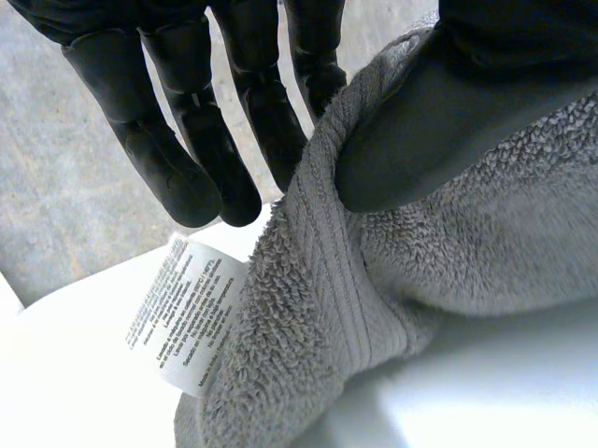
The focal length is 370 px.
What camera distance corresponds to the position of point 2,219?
0.527m

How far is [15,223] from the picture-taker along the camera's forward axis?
0.533 m

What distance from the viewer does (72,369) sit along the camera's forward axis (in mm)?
328

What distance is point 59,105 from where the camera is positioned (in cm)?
51.8

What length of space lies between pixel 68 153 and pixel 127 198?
101 millimetres

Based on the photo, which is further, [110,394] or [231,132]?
[231,132]

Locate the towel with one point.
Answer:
[392,271]

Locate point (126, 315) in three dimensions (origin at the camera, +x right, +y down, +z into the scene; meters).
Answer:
(-0.189, 0.097, 0.398)

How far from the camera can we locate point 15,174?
0.520 meters

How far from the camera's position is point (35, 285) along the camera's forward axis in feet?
1.828

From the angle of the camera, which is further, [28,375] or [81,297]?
[81,297]

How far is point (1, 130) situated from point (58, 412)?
0.425 metres

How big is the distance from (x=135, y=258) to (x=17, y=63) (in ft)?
1.026

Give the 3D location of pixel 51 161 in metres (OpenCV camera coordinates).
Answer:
(-0.362, -0.097, 0.530)

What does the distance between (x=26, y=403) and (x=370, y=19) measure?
0.695 meters

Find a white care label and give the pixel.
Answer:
(188, 318)

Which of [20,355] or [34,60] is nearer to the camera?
[20,355]

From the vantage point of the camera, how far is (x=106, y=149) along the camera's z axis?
0.548 meters

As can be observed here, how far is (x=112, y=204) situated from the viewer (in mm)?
568
